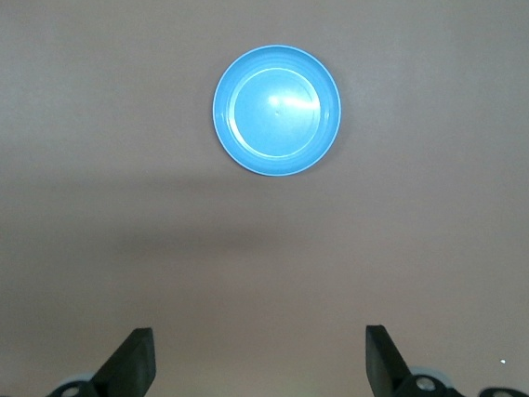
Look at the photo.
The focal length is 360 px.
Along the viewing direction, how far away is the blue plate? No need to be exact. 0.57 meters.
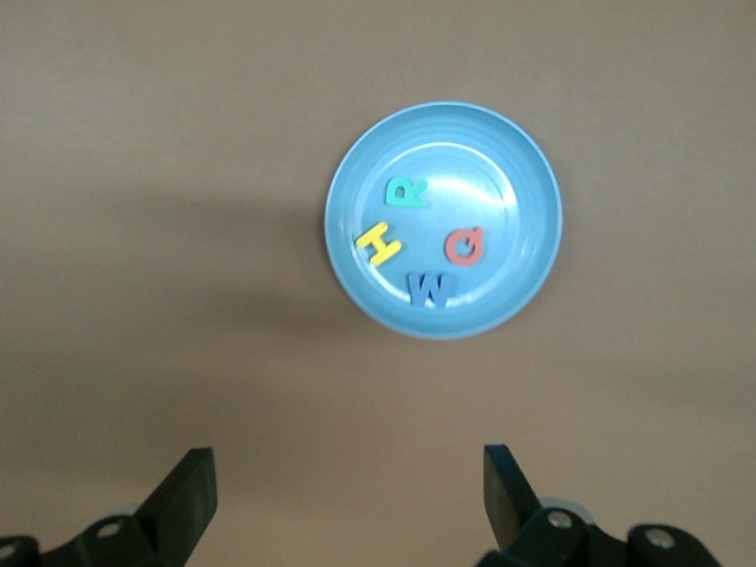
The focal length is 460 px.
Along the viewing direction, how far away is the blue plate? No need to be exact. 0.40 meters.
